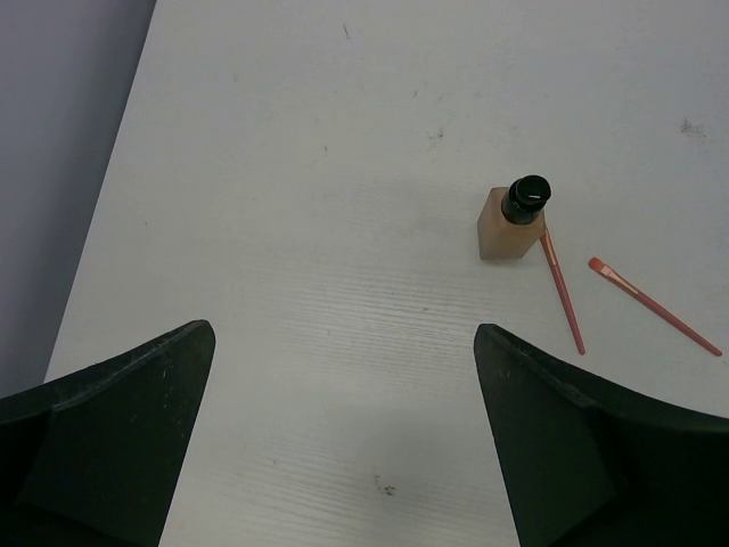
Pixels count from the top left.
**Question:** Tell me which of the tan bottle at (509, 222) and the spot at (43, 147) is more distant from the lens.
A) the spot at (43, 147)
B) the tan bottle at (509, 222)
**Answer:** A

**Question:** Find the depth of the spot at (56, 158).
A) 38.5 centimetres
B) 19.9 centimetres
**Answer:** A

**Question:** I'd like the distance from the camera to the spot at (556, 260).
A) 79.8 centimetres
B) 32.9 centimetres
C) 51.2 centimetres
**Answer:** B

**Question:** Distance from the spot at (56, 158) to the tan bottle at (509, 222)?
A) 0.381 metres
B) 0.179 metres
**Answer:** A

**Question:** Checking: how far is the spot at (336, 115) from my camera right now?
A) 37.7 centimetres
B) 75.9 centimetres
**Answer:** A

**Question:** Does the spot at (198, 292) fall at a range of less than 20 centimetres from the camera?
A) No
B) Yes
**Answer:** A

